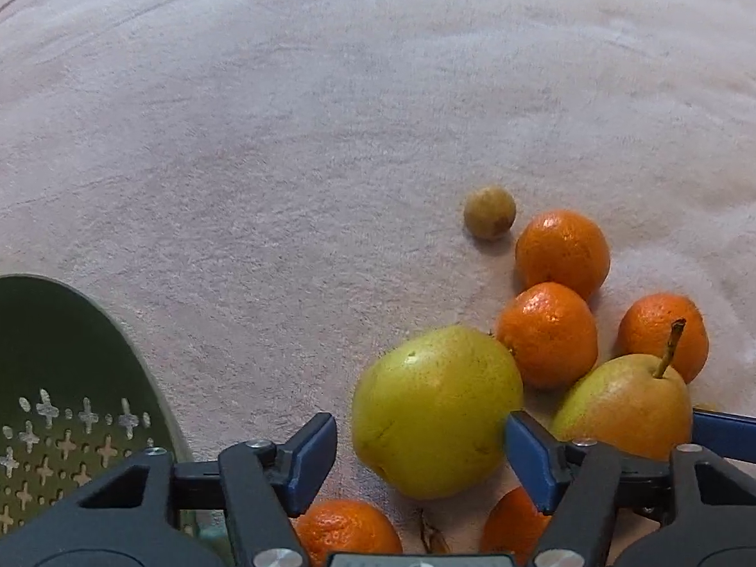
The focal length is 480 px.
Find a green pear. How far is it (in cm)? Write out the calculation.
Position in the image: (434, 402)
Endpoints: (357, 455), (519, 372)
Span in the image = sqrt((519 - 357)^2 + (455 - 372)^2) = 182 px
Physical span: about 6.5 cm
Depth = focal length * physical span / span in the image = 480 * 6.5 / 182 = 17.1 cm
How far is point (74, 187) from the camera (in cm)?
25.4
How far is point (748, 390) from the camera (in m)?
0.217
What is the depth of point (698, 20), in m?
0.432
